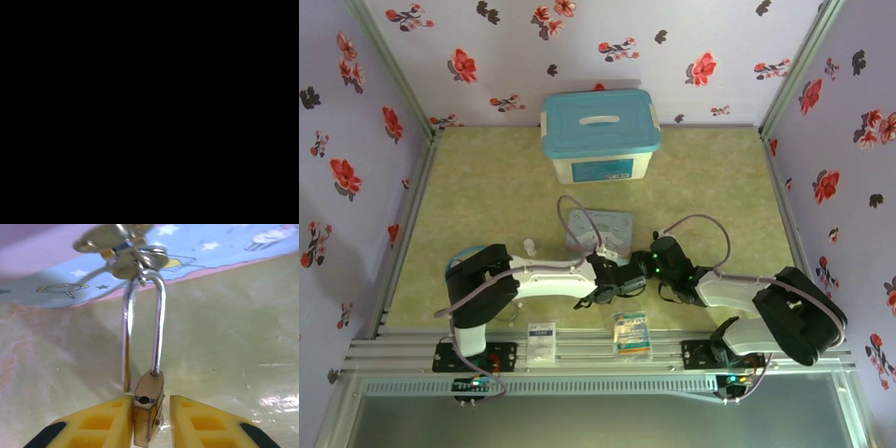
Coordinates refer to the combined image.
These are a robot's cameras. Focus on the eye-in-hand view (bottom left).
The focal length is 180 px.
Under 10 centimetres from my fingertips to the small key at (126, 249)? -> yes
